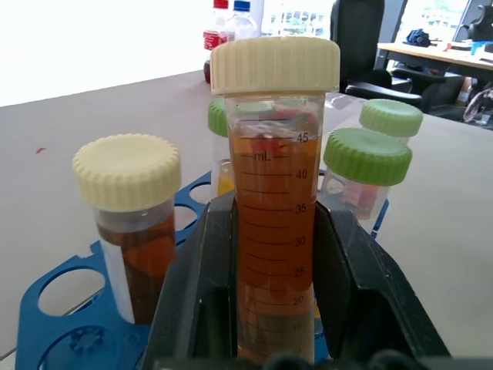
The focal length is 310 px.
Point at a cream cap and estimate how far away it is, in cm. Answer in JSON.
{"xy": [129, 173], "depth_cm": 9.5}
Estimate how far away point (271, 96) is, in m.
0.071
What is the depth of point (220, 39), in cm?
60.5
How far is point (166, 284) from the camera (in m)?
0.062
